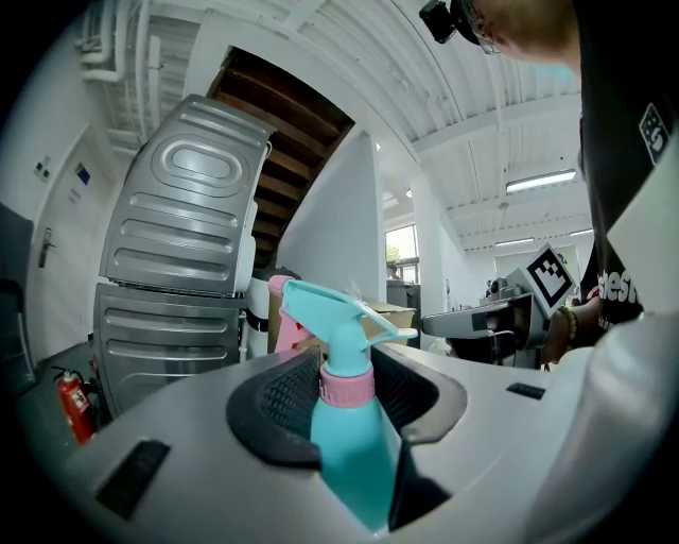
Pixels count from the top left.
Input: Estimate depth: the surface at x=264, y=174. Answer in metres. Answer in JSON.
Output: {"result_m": 1.41}
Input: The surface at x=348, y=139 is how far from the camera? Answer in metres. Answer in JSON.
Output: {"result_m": 1.38}
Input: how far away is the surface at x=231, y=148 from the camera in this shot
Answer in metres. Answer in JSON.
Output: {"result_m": 0.48}
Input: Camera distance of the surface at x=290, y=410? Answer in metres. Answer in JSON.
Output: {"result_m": 0.07}
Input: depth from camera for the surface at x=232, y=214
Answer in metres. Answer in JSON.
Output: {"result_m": 0.50}
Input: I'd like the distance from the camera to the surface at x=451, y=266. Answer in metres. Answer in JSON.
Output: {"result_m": 4.36}
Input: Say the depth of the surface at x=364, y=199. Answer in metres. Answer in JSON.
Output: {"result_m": 1.22}
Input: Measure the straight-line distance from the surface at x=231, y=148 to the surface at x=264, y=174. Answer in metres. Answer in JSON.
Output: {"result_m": 1.09}
